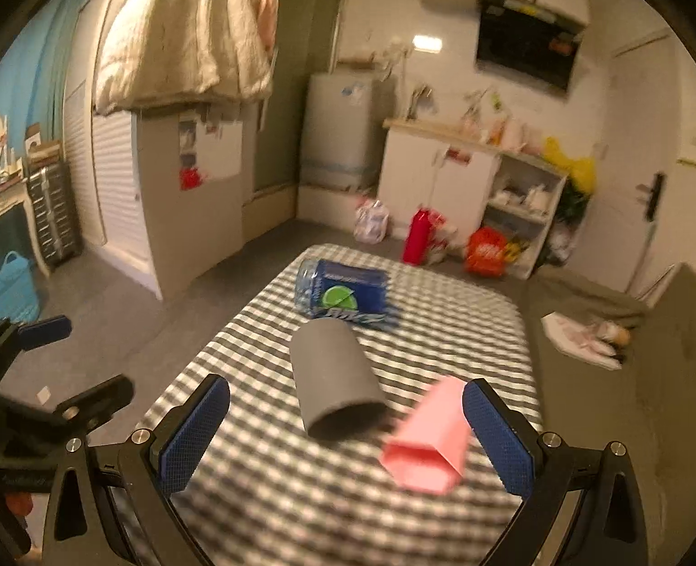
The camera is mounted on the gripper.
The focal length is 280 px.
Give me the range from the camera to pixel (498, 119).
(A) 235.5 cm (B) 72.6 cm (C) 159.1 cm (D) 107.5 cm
C

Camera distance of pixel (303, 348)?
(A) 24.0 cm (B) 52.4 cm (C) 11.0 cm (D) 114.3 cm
A

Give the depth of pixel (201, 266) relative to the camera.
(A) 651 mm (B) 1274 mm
B

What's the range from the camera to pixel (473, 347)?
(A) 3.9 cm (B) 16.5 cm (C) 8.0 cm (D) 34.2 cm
D

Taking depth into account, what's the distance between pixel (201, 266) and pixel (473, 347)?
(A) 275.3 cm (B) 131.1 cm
B

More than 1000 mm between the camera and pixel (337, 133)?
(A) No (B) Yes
B

